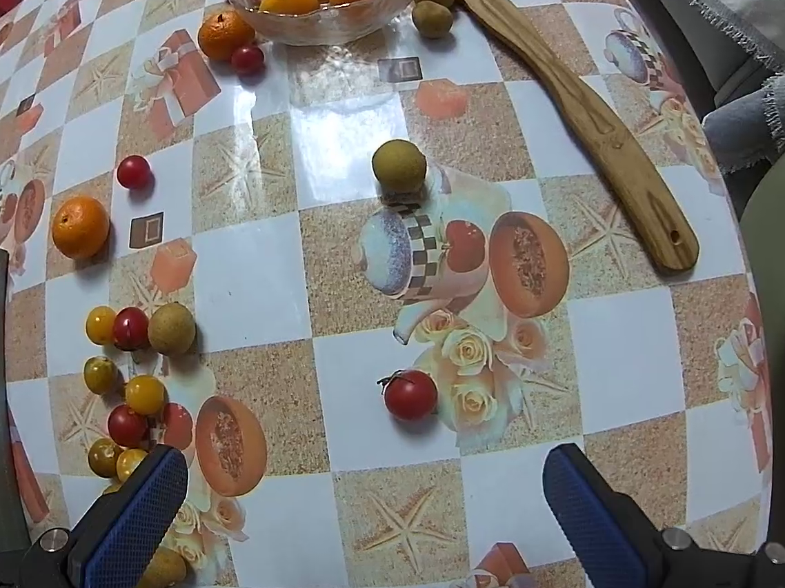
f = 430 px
1. Approaching the orange at <81, 222> to sweep it over to the tomato at <410, 393>: come at it from the left or right, in camera terms?
left
2. After rotating the frame by 180°, which direction from the orange at <81, 222>, left or right, would you look to find the small yellow fruit at <399, 163>?
left
3. Sweeping a ruler's edge top-to-bottom across the picture, which object does it meet first, the small yellow fruit at <399, 163> or the tomato at <410, 393>?
the small yellow fruit
4. Trimming the image from the top edge downward, which of the orange at <81, 222> or the tomato at <410, 393> stays visible longer?
the tomato
